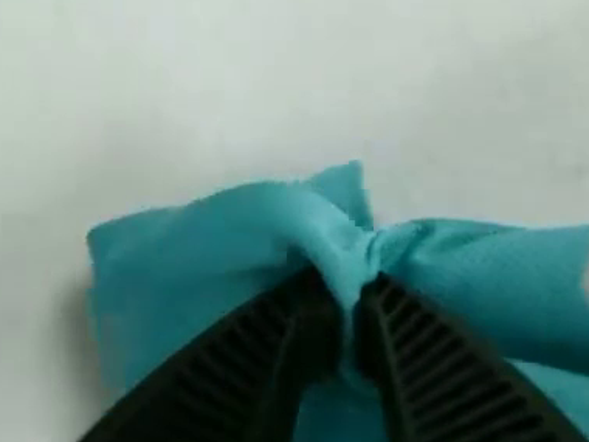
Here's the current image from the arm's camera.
Q: Between the teal shirt at (499, 283) and the point at (557, 137), which is at greater depth? Answer in a sentence.
A: Ranking the teal shirt at (499, 283) and the point at (557, 137) by depth, the farther comes out as the point at (557, 137).
